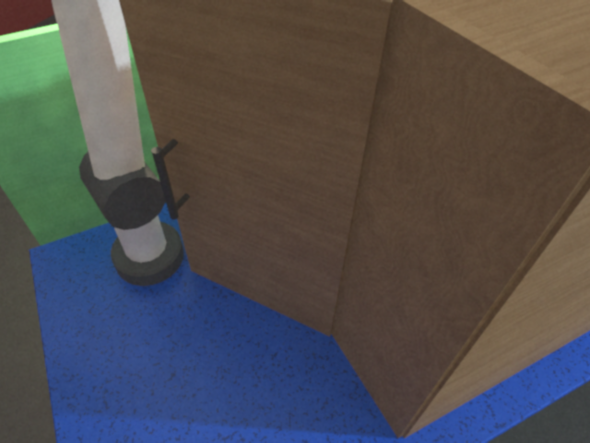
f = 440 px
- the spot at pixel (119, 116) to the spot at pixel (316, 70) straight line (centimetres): 25.9
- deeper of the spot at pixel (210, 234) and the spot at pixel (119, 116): spot at pixel (210, 234)
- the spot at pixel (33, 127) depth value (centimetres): 68.9
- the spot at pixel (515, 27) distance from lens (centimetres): 26.0
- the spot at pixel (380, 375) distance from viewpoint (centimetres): 52.9
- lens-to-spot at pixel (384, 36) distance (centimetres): 30.1
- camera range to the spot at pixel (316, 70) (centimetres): 34.2
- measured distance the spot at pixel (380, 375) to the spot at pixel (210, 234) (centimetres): 27.7
